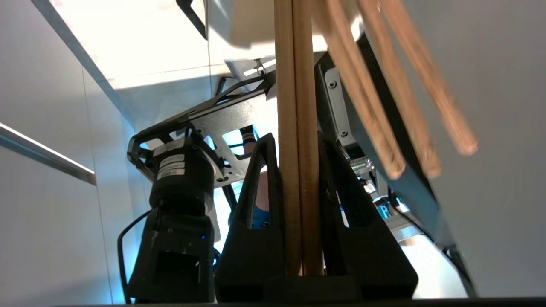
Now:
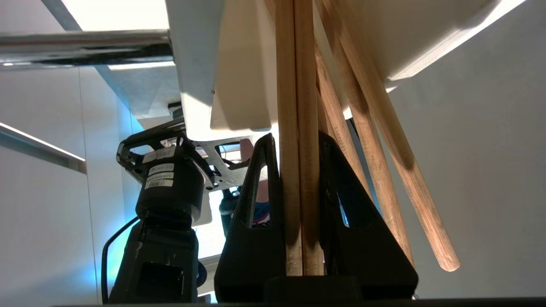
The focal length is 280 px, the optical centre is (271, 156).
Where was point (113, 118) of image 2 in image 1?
[119, 135]
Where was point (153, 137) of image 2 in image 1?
[162, 129]
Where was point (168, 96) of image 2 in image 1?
[170, 113]
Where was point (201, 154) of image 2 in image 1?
[210, 145]
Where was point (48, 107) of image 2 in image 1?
[57, 120]
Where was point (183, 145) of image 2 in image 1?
[192, 135]
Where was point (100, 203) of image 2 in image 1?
[110, 215]
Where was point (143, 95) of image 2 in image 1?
[147, 113]
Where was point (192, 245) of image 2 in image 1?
[208, 231]
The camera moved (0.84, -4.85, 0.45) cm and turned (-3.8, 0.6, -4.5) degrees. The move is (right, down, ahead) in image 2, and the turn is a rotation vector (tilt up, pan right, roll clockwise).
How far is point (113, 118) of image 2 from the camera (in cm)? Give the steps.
In image 1: (119, 135)
Lens distortion: small
Without the rotation = (119, 135) rotated by (3.8, -0.6, 4.5) degrees = (117, 104)
Shift in y = 104 - 118 = -14 px
Pixels from centre = 104 - 156 = -52 px
Depth = (focal length * move down - pixels from centre * move ahead) / shift = (280 * (-4.85) - (-52) * 0.45) / (-14) = (-1358 - (-23.4)) / (-14) = -1334.6 / (-14) = 95.3 cm
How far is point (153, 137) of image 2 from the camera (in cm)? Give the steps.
In image 1: (162, 129)
Lens distortion: small
Without the rotation = (162, 129) rotated by (3.8, -0.6, 4.5) degrees = (161, 101)
Shift in y = 101 - 137 = -36 px
Pixels from centre = 101 - 156 = -55 px
Depth = (focal length * move down - pixels from centre * move ahead) / shift = (280 * (-4.85) - (-55) * 0.45) / (-36) = (-1358 - (-24.75)) / (-36) = -1333.25 / (-36) = 37.0 cm
